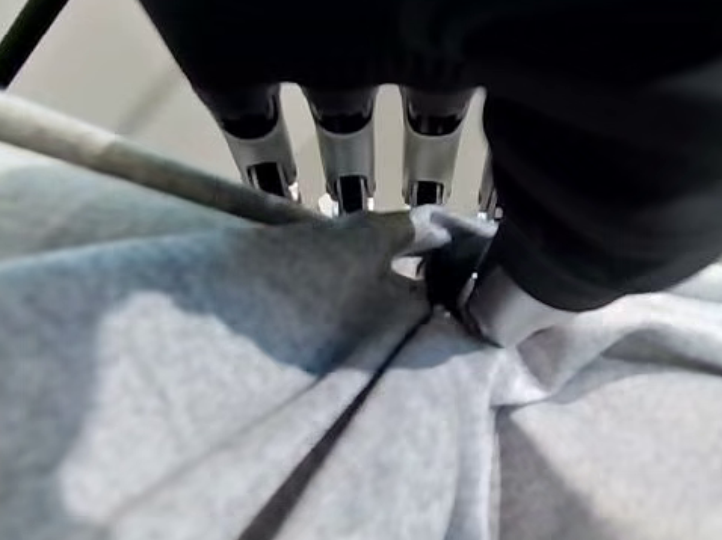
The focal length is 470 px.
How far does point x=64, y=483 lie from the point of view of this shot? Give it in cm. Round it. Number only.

7

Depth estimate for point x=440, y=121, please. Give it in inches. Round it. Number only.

5

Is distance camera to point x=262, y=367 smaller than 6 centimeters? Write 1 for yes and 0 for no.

0

